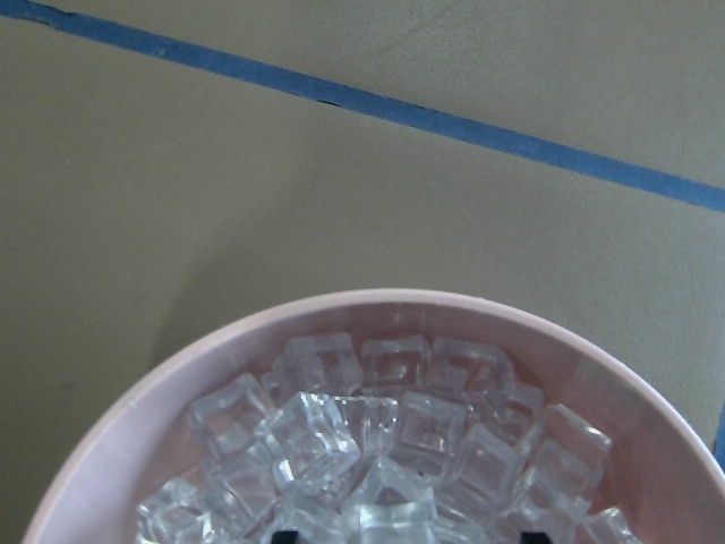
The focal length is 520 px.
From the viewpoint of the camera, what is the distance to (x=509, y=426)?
18.0cm

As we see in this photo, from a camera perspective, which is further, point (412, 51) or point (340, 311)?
point (412, 51)

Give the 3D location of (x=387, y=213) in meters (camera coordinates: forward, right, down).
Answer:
(0.233, 0.011, -0.025)

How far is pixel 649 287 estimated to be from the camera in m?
0.236

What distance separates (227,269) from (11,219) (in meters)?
0.097

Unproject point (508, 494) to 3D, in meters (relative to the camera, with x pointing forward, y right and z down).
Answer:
(0.177, 0.049, 0.076)

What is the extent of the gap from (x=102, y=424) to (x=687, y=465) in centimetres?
15.6

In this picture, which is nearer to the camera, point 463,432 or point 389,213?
point 463,432

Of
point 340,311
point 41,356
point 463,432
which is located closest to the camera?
point 340,311

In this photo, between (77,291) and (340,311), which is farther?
(77,291)

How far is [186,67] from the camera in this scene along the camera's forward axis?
23.3cm

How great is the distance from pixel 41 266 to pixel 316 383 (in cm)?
14.0

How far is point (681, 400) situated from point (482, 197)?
128mm

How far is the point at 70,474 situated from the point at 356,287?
0.430ft

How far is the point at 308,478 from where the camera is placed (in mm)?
170

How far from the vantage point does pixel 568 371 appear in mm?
157

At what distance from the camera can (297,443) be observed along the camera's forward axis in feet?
0.559

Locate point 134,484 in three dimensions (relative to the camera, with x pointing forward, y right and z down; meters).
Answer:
(0.174, -0.076, 0.071)

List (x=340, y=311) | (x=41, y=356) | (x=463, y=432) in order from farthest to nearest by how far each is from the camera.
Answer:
(x=41, y=356) > (x=463, y=432) > (x=340, y=311)

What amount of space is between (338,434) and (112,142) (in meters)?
0.162

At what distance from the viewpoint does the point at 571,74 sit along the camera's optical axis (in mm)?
237

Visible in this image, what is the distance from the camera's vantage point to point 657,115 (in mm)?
238

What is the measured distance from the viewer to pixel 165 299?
23.0cm
